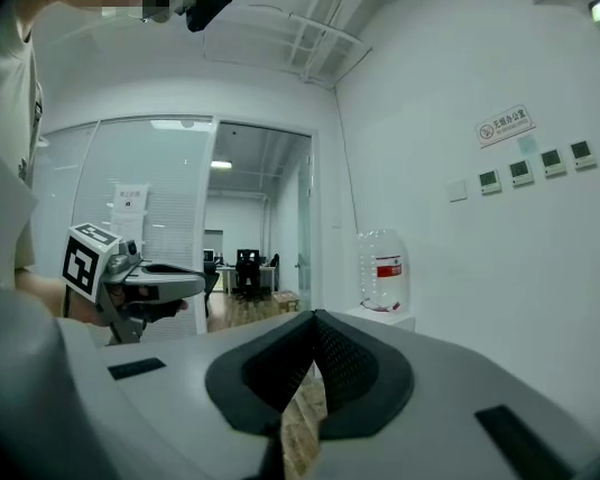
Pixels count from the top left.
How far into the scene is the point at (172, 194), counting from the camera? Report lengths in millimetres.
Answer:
1138 millimetres.
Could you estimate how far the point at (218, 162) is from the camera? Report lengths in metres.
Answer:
3.017 metres.
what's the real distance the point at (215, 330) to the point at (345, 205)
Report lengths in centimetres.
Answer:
254.9 centimetres.
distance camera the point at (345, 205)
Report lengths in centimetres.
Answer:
145.6 centimetres.
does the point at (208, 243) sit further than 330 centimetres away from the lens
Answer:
Yes.
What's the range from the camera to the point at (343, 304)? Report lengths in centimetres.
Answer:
148.0 centimetres.
